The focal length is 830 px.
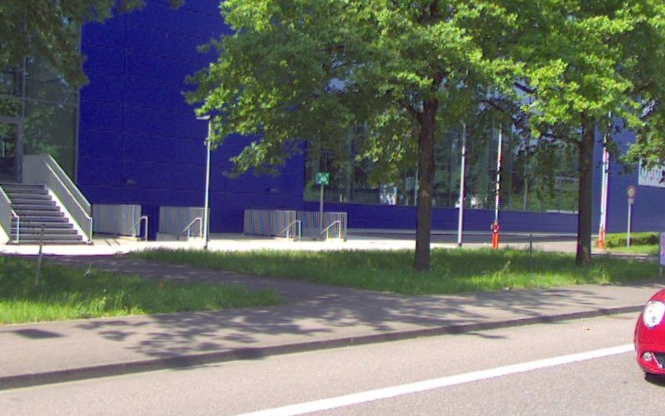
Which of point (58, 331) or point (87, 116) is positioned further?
point (87, 116)

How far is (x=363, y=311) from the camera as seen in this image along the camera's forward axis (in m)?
12.8

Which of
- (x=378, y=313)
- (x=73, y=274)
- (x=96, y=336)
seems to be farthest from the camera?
(x=73, y=274)

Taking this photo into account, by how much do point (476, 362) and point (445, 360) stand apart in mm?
323

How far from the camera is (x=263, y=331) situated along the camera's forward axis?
10322mm

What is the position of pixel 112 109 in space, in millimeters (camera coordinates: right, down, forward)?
(-8521, -3665, 31296)

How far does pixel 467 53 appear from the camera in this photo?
19.0 m

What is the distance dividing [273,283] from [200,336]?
6.70 m

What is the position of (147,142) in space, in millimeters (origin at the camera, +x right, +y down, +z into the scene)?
(-7441, -2540, 32549)

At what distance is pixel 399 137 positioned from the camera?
90.4ft

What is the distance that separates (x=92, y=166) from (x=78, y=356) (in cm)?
2375

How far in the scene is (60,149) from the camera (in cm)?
4060

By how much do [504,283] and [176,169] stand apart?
18.6m

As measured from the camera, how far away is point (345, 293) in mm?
15124

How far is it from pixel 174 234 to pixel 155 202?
1.62 m

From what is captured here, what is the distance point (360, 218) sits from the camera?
53.5 metres

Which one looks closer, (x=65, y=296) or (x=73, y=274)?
(x=65, y=296)

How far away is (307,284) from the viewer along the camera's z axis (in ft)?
54.0

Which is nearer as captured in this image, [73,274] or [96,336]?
[96,336]

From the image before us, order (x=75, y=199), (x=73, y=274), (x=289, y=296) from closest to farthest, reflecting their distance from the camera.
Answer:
1. (x=289, y=296)
2. (x=73, y=274)
3. (x=75, y=199)

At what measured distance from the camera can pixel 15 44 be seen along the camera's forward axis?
1540cm

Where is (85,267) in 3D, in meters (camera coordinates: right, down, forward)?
(-5.25, 1.22, 17.05)

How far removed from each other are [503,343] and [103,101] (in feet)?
76.8
